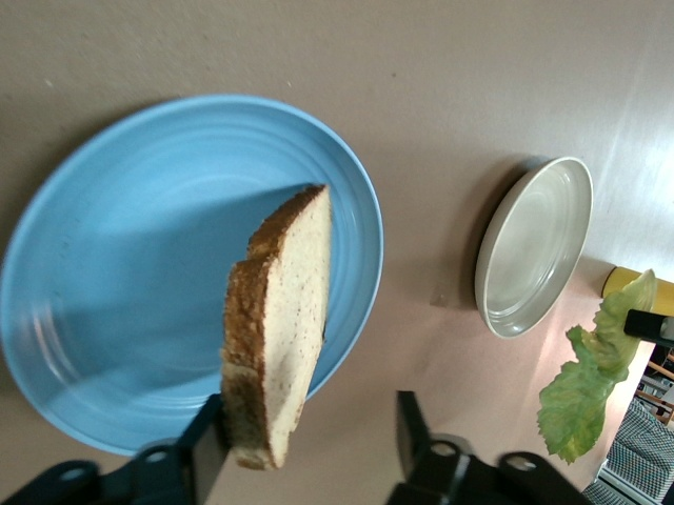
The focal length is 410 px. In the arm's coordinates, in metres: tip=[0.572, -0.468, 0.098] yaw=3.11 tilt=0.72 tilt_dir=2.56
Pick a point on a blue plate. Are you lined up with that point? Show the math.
Blue plate: at (124, 246)
Where the gripper would land if it went straight down: (297, 392)
Gap right in the image ≈ -0.040 m
Gap up in the image ≈ 0.052 m
Image right, in the arm's axes = (cos(yaw), sin(yaw)) = (cos(3.11), sin(3.11)) = (-1.000, 0.032)
Image up, in the arm's axes = (-sin(yaw), cos(yaw)) = (-0.032, -1.000)
Move = gap right · image right + gap up · image up = -0.040 · (-1.000, 0.032) + 0.052 · (-0.032, -1.000) = (0.038, -0.053) m
New position = tip + move = (0.572, -0.468) + (0.038, -0.053) = (0.610, -0.521) m
Length of the move = √(0.038² + (-0.053)²) = 0.065 m
Lined up (within 0.02 m)? 0.065 ≥ 0.02, so no
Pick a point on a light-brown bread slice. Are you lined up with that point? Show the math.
Light-brown bread slice: at (277, 289)
Where the gripper would land if it went straight down: (297, 392)
Gap right in the image ≈ -0.007 m
Gap up in the image ≈ 0.055 m
Image right, in the arm's axes = (cos(yaw), sin(yaw)) = (cos(3.11), sin(3.11)) = (-1.000, 0.032)
Image up, in the arm's axes = (-sin(yaw), cos(yaw)) = (-0.032, -1.000)
Move = gap right · image right + gap up · image up = -0.007 · (-1.000, 0.032) + 0.055 · (-0.032, -1.000) = (0.005, -0.055) m
New position = tip + move = (0.572, -0.468) + (0.005, -0.055) = (0.577, -0.523) m
Length of the move = √(0.005² + (-0.055)²) = 0.055 m
Lined up (within 0.02 m)? 0.055 ≥ 0.02, so no
